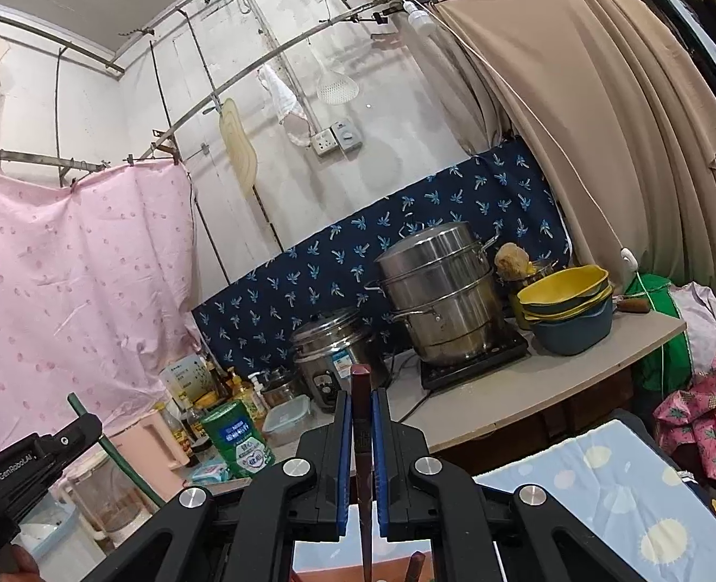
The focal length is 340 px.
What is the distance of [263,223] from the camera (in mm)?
1316

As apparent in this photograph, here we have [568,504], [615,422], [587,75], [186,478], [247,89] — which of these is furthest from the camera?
[247,89]

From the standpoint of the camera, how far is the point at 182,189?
1.275 metres

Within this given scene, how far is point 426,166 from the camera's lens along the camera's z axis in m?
1.196

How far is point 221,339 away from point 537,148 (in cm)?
136.9

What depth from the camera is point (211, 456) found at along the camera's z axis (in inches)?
33.54

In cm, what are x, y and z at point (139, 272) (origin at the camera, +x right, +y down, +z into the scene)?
(-79.9, -8.2, 104.4)

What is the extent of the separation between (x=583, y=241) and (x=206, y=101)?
1.456 meters

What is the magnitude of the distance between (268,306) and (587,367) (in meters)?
1.062

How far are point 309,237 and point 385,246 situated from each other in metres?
0.270

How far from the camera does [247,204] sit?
131.5 centimetres

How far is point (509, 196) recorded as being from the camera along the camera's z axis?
3.269 ft

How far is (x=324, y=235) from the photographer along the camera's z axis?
116.3cm

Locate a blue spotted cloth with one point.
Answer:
(633, 497)

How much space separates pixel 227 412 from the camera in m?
0.728

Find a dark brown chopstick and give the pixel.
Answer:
[362,497]

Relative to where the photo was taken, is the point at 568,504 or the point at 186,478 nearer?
the point at 568,504

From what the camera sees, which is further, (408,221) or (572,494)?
(408,221)

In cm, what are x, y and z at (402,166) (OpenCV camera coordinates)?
(16.6, -47.4, 120.8)
